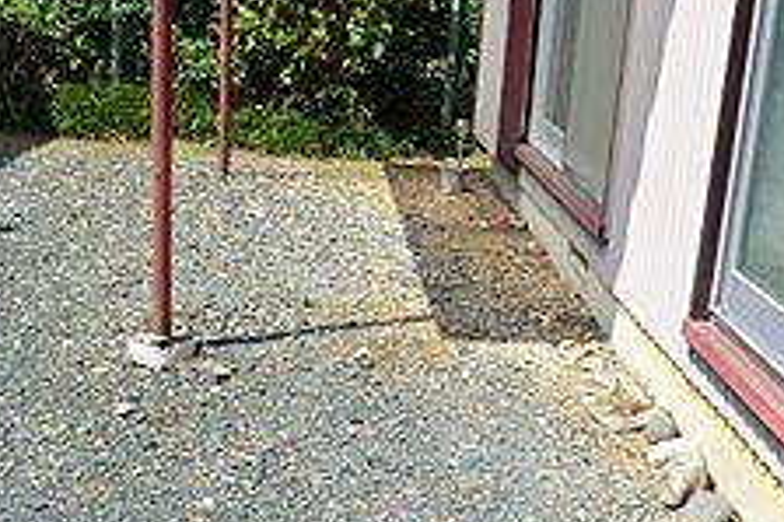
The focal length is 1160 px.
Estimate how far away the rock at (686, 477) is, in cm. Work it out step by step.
Endpoints: (661, 497), (705, 462)
True size ≈ 14.6 cm
Apparent size = √((705 - 661)² + (497 - 462)²) = 56 px
Distance from the camera = focal length × true size / apparent size = 1160 × 14.6 / 56 = 302.4 cm
